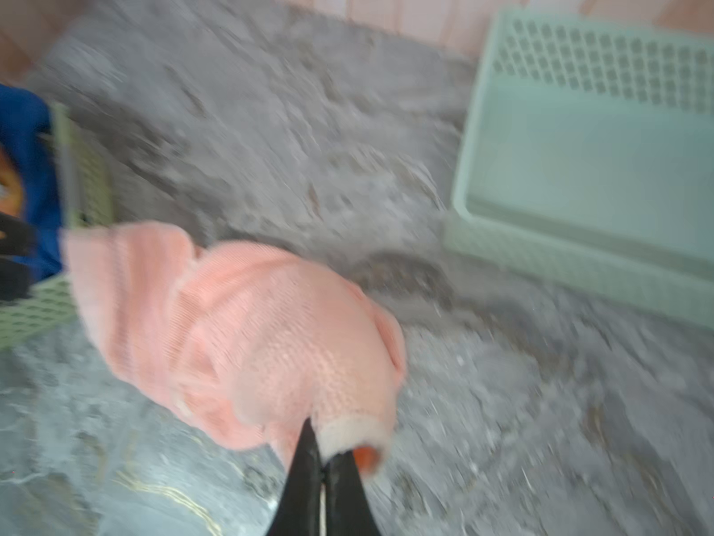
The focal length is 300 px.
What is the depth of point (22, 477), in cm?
28.9
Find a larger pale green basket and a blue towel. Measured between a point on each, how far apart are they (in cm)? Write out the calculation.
Larger pale green basket: at (610, 194), depth ≈ 33.9 cm
Blue towel: at (9, 112), depth ≈ 31.4 cm
Gap across the image ≈ 66.0 cm
Depth gap = 33.9 - 31.4 = 2.5 cm
Straight-line distance = sqrt(gap across the image^2 + depth gap^2) = sqrt(66.0^2 + 2.5^2) = 66.0 cm
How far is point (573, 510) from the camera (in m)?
0.255
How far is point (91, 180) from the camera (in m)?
0.360
